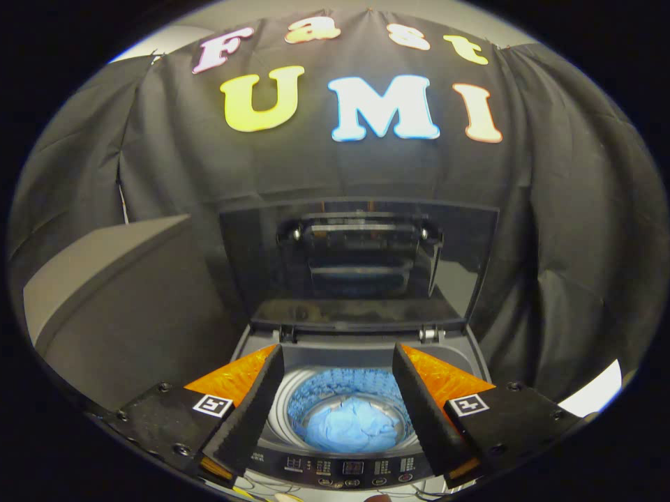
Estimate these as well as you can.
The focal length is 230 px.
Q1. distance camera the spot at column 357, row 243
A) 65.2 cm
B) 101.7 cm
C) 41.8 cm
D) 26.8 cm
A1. D

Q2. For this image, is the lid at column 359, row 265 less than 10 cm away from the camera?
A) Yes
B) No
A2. B

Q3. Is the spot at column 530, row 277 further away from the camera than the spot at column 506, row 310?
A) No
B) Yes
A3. A

